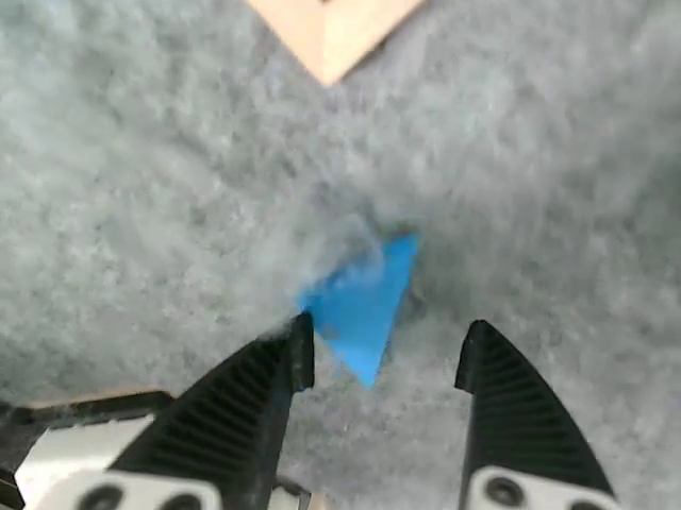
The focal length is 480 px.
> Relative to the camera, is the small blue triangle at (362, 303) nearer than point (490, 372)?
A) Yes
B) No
B
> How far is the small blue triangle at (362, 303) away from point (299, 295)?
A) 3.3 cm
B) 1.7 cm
B
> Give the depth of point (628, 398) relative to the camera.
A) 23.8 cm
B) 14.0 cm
B
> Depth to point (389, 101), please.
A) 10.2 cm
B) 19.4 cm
A
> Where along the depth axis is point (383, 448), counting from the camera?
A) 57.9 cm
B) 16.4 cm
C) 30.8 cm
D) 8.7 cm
B
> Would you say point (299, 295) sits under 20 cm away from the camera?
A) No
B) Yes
B
